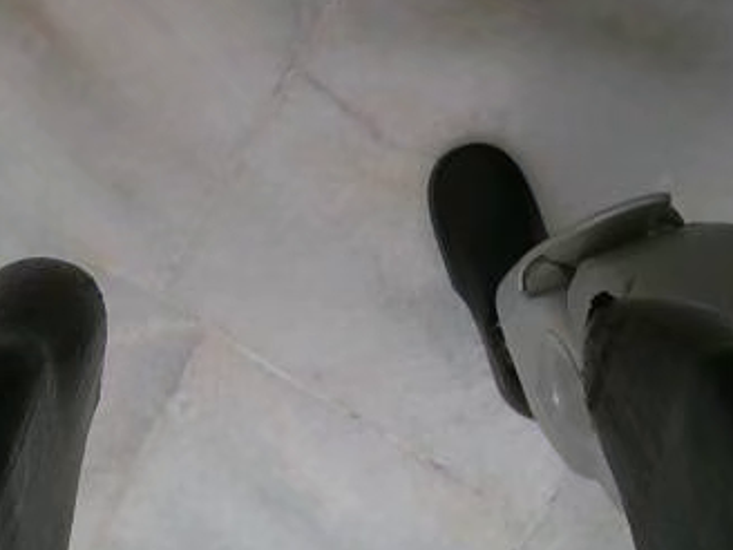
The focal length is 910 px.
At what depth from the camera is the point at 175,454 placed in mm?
679

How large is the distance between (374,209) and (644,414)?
55.2cm

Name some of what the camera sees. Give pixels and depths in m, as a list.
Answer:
- tile floor (211, 21): 0.619 m

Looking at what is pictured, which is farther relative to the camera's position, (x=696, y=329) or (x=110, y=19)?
(x=110, y=19)

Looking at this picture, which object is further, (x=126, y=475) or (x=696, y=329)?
(x=126, y=475)

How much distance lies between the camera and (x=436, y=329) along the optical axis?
65.9cm

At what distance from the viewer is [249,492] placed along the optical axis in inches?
26.92

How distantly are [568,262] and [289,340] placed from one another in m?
0.320

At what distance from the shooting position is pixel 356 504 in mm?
684

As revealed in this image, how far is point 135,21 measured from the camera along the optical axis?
0.619 metres

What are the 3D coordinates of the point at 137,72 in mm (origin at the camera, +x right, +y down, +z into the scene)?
(-161, -142, 625)

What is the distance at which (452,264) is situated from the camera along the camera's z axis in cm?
63.3

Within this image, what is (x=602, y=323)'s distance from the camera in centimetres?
10.6

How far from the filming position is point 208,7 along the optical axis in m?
0.617

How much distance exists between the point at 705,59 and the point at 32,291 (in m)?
0.613

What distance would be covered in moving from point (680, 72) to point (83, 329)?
1.973 feet

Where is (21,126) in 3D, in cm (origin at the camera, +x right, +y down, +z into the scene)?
(-24.9, -10.7, 63.3)
